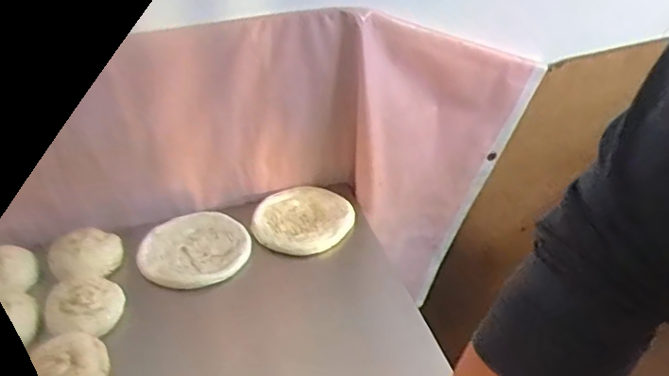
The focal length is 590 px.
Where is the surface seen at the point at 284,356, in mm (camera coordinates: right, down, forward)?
(-52, 175, 609)

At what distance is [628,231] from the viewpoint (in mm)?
321

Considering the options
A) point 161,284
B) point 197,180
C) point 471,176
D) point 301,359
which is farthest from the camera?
point 471,176

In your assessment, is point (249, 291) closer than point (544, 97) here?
Yes

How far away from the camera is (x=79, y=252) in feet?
2.219

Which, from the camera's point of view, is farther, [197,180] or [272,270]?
[197,180]

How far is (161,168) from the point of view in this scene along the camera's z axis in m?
0.746

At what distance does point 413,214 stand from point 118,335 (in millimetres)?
429

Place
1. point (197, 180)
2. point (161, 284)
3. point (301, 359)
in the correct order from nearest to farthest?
point (301, 359) → point (161, 284) → point (197, 180)

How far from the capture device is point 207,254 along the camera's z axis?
71.0cm

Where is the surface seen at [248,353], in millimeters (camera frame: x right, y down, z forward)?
(-89, 171, 604)

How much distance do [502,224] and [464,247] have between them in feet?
0.242

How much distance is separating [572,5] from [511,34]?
0.290 ft

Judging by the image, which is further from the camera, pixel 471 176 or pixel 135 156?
pixel 471 176

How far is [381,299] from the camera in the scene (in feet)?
2.179

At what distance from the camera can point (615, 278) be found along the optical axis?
336 millimetres

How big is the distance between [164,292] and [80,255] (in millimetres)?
107

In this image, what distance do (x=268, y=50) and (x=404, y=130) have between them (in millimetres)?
221

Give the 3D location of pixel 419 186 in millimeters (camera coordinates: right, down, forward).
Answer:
(121, -2, 835)

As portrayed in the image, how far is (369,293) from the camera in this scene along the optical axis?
2.203ft

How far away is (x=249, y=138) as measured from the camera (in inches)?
29.68

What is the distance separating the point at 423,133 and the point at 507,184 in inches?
8.14

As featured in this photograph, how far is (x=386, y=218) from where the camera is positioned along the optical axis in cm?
83.0
